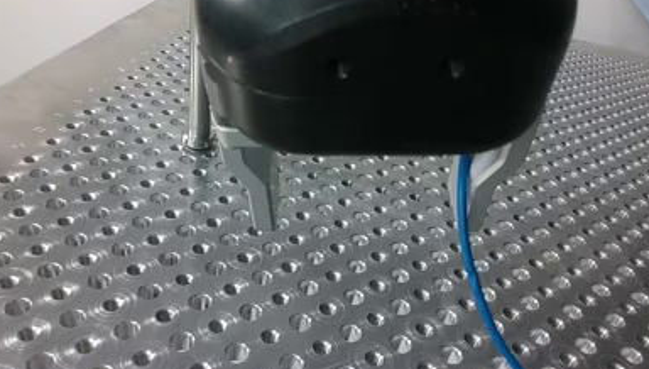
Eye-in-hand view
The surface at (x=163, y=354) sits 17.9 cm from the camera.
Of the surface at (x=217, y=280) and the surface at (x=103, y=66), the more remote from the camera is the surface at (x=103, y=66).
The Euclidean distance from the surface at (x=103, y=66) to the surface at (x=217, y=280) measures 23.1 cm.
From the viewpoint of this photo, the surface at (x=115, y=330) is 18.4 cm away.
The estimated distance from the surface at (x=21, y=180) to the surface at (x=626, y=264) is 30.9 cm.
